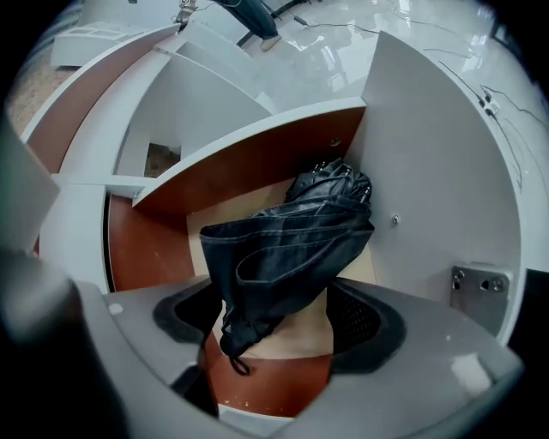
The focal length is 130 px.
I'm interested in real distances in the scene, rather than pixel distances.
The vector from the spot at (180, 197) to the spot at (218, 214) has a length of 7.1 centimetres.
The distance separating the spot at (323, 116) and the spot at (381, 260) is roughly 16.9 centimetres.
The distance between the lens and the spot at (389, 154) is 7.9 centimetres.
The spot at (180, 197) lies at roughly 14.8 centimetres from the camera.
Given the spot at (382, 131) and the spot at (344, 156), the farther one from the lens is the spot at (344, 156).
The range from the camera to the spot at (218, 214) is 20.9 centimetres.
In camera coordinates, the spot at (381, 260) has a depth of 13.1 centimetres.
